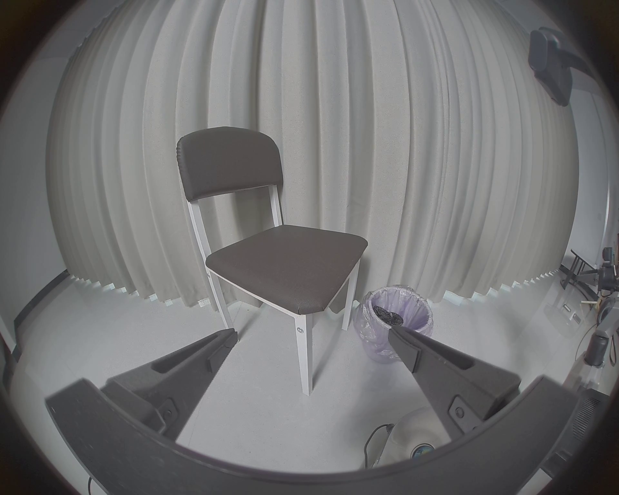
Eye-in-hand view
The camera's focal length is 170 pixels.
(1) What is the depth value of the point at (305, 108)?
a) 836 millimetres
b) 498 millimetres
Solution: b
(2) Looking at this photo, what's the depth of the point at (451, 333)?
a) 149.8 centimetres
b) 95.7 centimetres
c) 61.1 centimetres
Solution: c
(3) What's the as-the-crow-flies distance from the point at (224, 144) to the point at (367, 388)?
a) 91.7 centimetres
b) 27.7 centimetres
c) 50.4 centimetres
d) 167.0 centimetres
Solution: a
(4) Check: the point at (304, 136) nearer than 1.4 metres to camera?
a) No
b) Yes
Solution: b
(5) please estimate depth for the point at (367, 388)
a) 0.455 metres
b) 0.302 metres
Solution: a
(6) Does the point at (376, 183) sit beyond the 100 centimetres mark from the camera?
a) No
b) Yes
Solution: a
